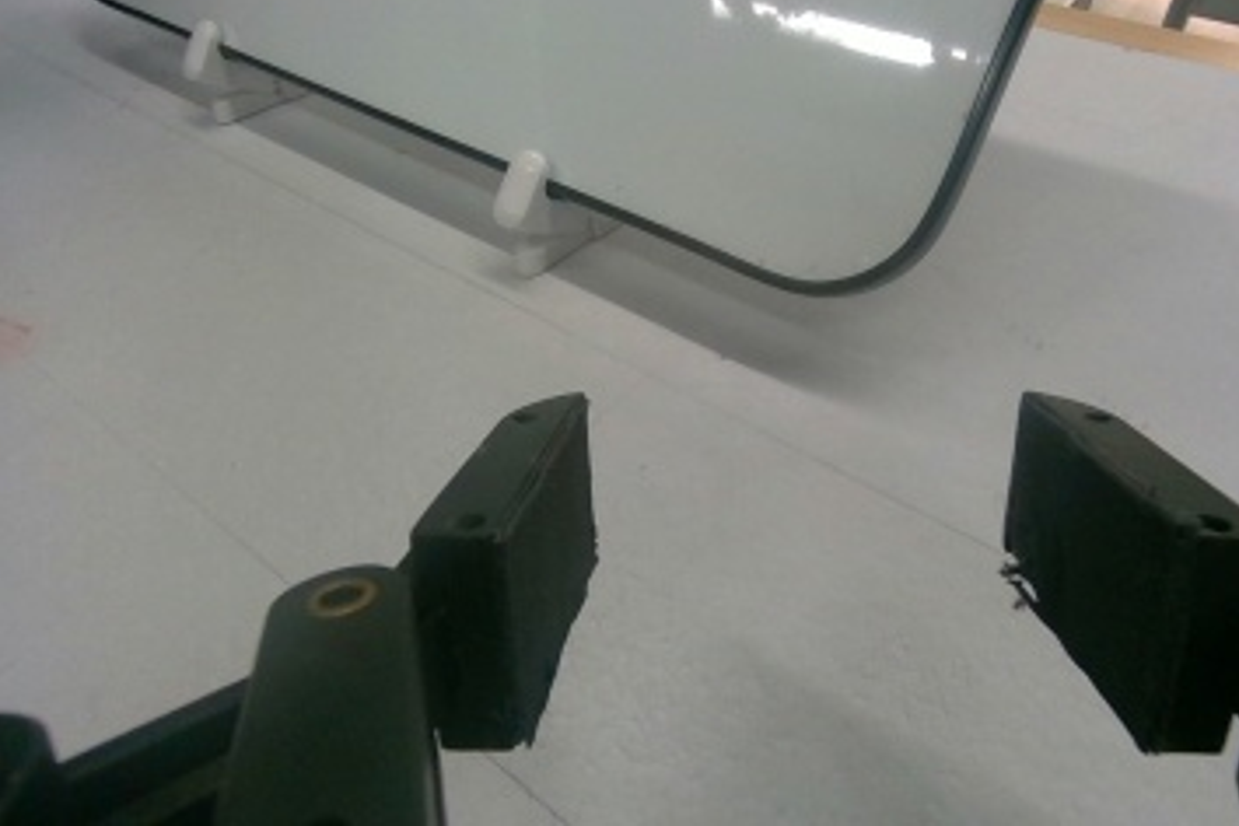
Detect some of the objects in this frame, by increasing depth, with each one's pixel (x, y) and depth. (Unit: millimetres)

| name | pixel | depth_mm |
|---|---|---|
| white plastic holder | [544, 229] | 222 |
| white plastic holder | [246, 92] | 294 |

